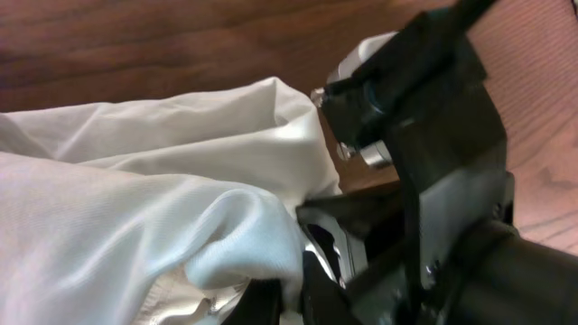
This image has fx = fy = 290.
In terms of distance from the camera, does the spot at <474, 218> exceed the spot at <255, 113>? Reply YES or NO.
NO
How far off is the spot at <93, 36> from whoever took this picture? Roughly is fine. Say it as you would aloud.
seventeen centimetres
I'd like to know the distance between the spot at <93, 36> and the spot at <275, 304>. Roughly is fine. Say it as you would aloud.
eighteen centimetres
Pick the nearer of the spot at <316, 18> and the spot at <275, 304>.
the spot at <275, 304>
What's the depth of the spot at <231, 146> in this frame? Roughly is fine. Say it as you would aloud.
seventeen centimetres
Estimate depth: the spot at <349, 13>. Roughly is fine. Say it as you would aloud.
twenty-two centimetres
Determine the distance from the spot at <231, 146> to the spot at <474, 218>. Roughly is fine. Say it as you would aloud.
twelve centimetres
